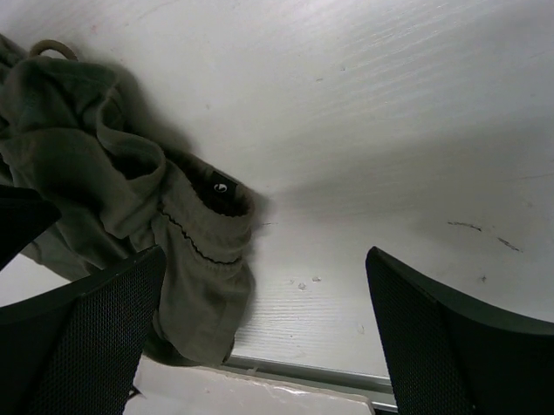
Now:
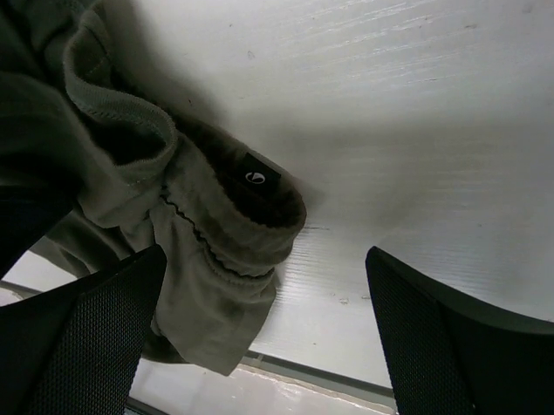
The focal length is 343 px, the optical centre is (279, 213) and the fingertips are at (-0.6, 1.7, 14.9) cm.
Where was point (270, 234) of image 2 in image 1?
[228, 223]
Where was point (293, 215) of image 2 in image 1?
[245, 209]
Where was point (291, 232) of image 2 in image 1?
[243, 221]
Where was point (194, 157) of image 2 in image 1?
[177, 174]
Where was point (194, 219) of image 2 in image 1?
[181, 222]
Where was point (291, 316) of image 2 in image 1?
[264, 310]
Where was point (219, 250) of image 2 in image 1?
[197, 242]
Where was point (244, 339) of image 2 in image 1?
[228, 329]
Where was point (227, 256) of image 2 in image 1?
[202, 246]
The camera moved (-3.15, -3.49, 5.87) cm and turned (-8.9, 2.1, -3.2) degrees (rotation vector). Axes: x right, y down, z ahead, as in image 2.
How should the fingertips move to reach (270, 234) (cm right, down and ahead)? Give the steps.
In image 1: (228, 223)
Lens distortion: small
Corrected for the turn = (228, 223) rotated by (8.9, -2.1, 3.2) degrees = (216, 166)
Shift in y = 166 - 234 = -68 px
Pixels from centre = 166 - 213 = -47 px
Depth = (focal length * move down - pixels from centre * move ahead) / shift = (343 * (-3.49) - (-47) * 5.87) / (-68) = (-1197.07 - (-275.89)) / (-68) = -921.18 / (-68) = 13.5 cm
Right of the camera = (x - centre x) * depth / focal length = (270 - 279) * 13.5 / 343 = -0.4 cm
Down from the camera = (y - centre y) * depth / focal length = (234 - 213) * 13.5 / 343 = 0.8 cm
From the fingertips = (right, down, depth) - fingertips = (-0.4, 0.8, 13.5) - (-0.6, 1.7, 14.9) = (0.2, -0.9, -1.4) cm
If I closed now, would that point be between the fingertips? maybe
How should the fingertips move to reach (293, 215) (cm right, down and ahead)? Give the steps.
In image 1: (245, 209)
Lens distortion: small
Corrected for the turn = (245, 209) rotated by (8.9, -2.1, 3.2) degrees = (233, 153)
Shift in y = 153 - 215 = -62 px
Pixels from centre = 153 - 213 = -60 px
Depth = (focal length * move down - pixels from centre * move ahead) / shift = (343 * (-3.49) - (-60) * 5.87) / (-62) = (-1197.07 - (-352.2)) / (-62) = -844.87 / (-62) = 13.6 cm
Right of the camera = (x - centre x) * depth / focal length = (293 - 279) * 13.6 / 343 = 0.6 cm
Down from the camera = (y - centre y) * depth / focal length = (215 - 213) * 13.6 / 343 = 0.1 cm
From the fingertips = (right, down, depth) - fingertips = (0.6, 0.1, 13.6) - (-0.6, 1.7, 14.9) = (1.2, -1.6, -1.3) cm
If I closed now, would that point be between the fingertips? no
